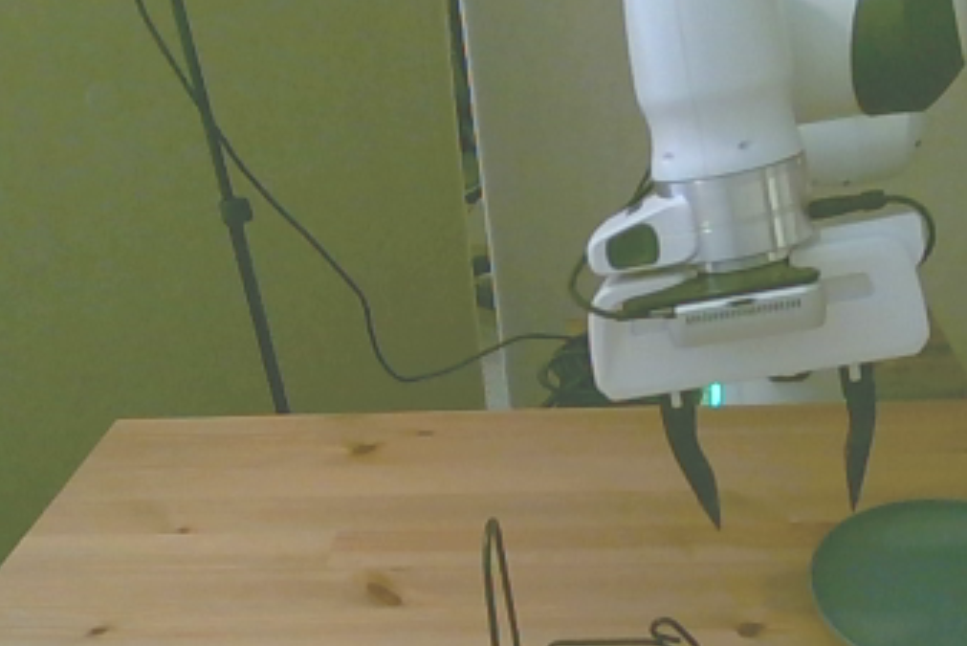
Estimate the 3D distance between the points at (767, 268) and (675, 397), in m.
0.10
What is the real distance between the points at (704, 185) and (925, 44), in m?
0.15
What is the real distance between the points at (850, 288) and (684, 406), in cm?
12.3
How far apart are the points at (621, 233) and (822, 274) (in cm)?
11.8
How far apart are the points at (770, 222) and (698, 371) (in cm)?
10.4
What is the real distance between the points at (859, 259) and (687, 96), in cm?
13.5
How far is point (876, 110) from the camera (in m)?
0.66
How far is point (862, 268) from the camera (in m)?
0.64
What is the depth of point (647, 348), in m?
0.68
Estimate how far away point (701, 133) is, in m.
0.60
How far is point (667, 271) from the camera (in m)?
0.65
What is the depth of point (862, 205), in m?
0.64
